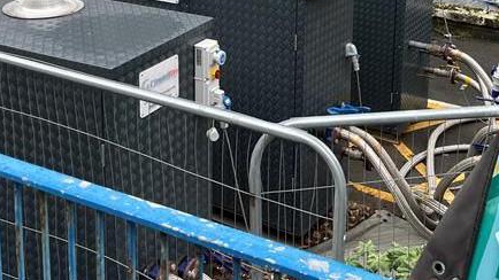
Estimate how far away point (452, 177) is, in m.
4.619
